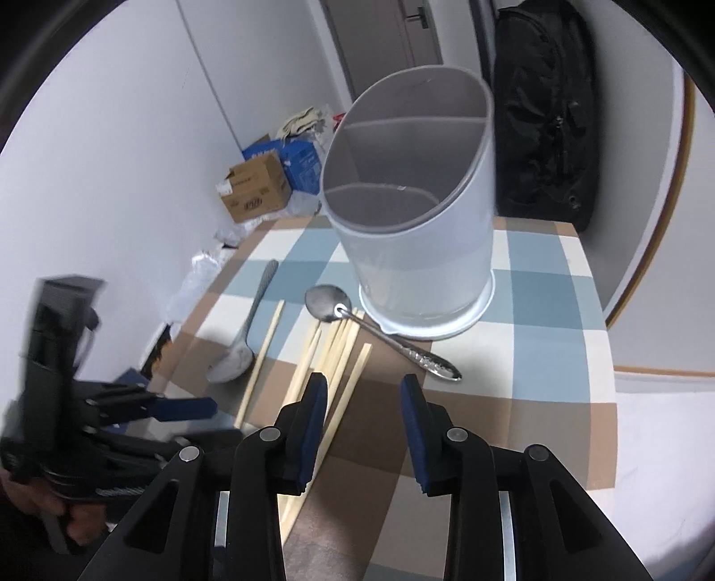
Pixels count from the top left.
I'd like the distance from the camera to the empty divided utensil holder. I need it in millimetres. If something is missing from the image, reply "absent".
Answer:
Looks like 134 millimetres.
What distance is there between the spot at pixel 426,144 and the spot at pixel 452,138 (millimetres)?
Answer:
About 19 millimetres apart.
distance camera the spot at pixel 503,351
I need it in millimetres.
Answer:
183 millimetres from the camera.
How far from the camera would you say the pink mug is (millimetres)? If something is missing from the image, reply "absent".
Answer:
absent
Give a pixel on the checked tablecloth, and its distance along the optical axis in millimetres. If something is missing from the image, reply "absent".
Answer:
536,286, 210 millimetres
